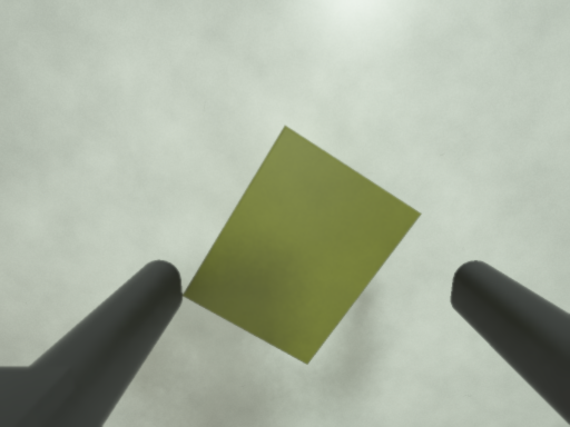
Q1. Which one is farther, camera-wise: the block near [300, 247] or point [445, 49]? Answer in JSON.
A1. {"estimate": "point [445, 49]"}

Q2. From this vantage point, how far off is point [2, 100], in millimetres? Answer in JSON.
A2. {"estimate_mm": 173}

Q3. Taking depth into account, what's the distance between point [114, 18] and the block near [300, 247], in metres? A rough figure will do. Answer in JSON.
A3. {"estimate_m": 0.16}

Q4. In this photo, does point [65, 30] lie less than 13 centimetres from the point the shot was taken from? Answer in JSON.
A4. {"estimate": false}

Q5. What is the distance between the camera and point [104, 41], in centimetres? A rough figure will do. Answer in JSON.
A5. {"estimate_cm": 17}

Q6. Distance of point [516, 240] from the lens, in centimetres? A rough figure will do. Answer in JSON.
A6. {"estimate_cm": 19}

